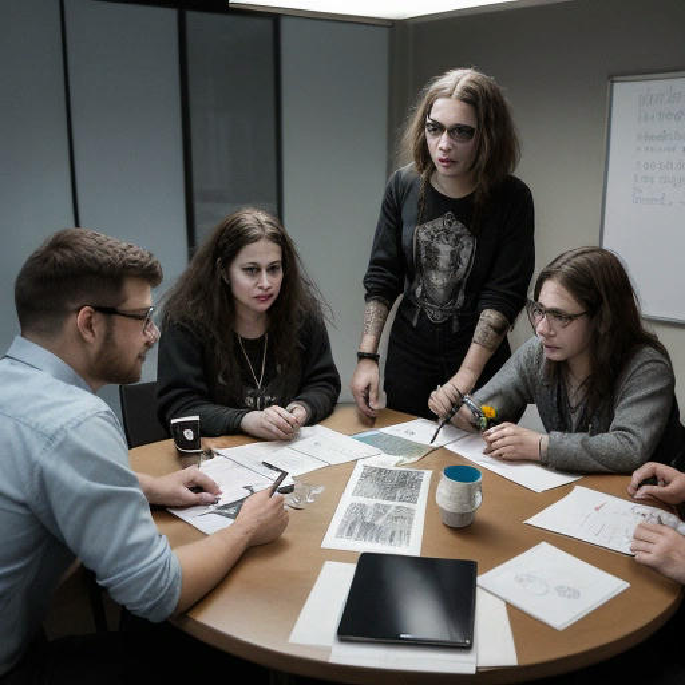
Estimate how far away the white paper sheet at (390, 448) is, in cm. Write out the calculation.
Opposite edges: (353, 436), (426, 455)
Real size: about 19.8 cm
Size in pixels = sqrt((426 - 353)^2 + (455 - 436)^2) = 75 px
Focal length: about 690 px
Distance from the camera = focal length * real size / size in pixels = 690 * 19.8 / 75 = 182.2 cm
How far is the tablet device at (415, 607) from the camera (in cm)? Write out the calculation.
Opposite edges: (346, 596), (475, 605)
Real size: about 20.8 cm
Size in pixels = sqrt((475 - 346)^2 + (605 - 596)^2) = 129 px
Distance from the camera = focal length * real size / size in pixels = 690 * 20.8 / 129 = 111.3 cm
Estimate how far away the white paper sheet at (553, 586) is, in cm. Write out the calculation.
Opposite edges: (477, 578), (629, 585)
Real size: about 25.9 cm
Size in pixels = sqrt((629 - 477)^2 + (585 - 578)^2) = 152 px
Distance from the camera = focal length * real size / size in pixels = 690 * 25.9 / 152 = 117.6 cm
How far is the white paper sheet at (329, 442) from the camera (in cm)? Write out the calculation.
Opposite edges: (290, 443), (379, 453)
Real size: about 23.6 cm
Size in pixels = sqrt((379 - 290)^2 + (453 - 443)^2) = 90 px
Distance from the camera = focal length * real size / size in pixels = 690 * 23.6 / 90 = 180.9 cm
